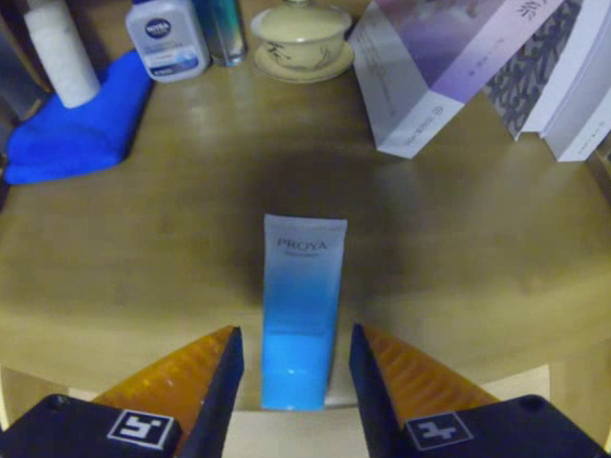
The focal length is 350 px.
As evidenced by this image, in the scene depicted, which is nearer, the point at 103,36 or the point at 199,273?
the point at 199,273

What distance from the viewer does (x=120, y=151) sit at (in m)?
0.248

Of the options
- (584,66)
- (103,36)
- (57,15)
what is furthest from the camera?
(103,36)

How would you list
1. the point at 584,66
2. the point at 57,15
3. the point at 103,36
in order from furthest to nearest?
the point at 103,36 → the point at 57,15 → the point at 584,66

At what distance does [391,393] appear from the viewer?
9.4 cm

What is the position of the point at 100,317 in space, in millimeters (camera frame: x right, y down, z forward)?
(-133, 71, 193)

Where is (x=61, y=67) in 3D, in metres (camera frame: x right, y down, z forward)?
(-0.236, -0.168, 0.234)

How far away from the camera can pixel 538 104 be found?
195 millimetres

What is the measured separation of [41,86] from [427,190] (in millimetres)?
416

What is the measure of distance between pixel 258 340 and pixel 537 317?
6.60 inches

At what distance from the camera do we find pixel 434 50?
0.166 m

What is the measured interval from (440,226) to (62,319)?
265 mm

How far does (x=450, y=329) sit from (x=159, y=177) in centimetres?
22.9

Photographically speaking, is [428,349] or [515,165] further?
[515,165]

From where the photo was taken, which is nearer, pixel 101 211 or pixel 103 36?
pixel 101 211

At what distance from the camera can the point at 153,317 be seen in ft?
0.633

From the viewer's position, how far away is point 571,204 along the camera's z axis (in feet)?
0.670

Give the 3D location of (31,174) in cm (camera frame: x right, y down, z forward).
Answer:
(-24.9, -4.7, 24.0)

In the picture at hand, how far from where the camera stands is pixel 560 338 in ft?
0.536

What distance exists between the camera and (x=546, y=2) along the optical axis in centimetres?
10.1

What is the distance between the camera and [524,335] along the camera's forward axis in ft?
0.555

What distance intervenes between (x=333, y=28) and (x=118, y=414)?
290 millimetres

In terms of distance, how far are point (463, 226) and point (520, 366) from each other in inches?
4.34
